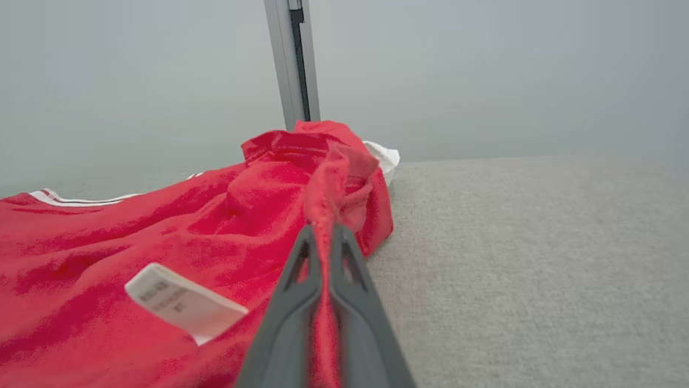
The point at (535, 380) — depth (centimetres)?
Around 16.4 centimetres
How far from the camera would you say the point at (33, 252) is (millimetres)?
Around 239 millimetres
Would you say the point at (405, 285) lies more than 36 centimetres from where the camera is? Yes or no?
No
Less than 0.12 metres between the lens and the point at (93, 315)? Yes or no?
No
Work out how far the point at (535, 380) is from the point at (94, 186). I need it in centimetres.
Around 43.9 centimetres
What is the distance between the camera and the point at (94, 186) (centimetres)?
Around 38.8 centimetres
